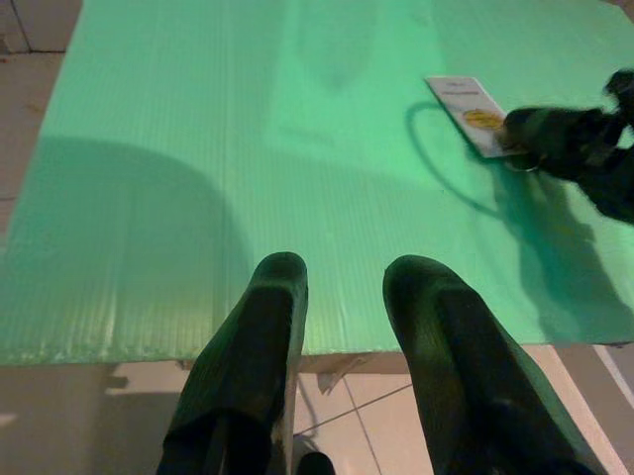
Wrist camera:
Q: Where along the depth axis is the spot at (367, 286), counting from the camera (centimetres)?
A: 18.7 cm
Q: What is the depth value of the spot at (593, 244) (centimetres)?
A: 25.5 cm
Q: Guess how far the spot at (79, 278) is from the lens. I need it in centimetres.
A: 14.9 cm
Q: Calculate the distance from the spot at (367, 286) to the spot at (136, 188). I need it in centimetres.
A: 11.3 cm
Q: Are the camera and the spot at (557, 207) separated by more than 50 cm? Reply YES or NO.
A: NO
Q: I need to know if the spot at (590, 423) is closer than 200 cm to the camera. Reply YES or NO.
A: YES
